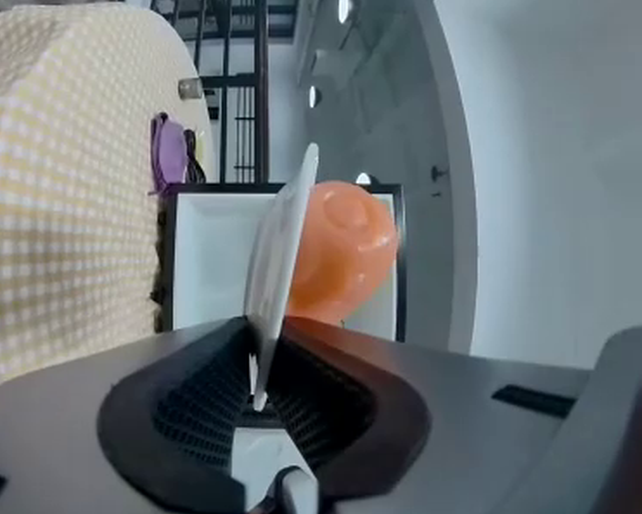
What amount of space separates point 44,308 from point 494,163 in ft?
6.028

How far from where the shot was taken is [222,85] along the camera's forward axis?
1.076 meters

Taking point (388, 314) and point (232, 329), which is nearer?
point (232, 329)

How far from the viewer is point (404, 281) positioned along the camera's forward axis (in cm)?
49.6

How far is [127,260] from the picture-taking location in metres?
0.321

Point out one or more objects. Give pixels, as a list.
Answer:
- plate [282, 243]
- carrot [340, 250]

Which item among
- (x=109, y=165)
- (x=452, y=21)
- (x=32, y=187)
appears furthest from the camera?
(x=452, y=21)

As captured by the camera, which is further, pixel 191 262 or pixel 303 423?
pixel 191 262

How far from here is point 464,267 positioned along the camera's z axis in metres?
1.500

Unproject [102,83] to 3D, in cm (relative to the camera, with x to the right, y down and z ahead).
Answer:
(-26.0, -20.0, 19.7)

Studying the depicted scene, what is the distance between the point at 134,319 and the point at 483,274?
62.38 inches

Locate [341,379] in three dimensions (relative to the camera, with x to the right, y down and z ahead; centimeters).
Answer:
(0.7, 3.5, 7.6)

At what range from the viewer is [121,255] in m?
0.307

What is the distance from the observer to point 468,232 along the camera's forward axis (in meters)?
1.447

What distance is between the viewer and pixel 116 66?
0.215m

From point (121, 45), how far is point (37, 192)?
250 mm

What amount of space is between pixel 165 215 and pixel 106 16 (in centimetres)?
35.7

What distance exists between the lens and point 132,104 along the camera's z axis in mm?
276
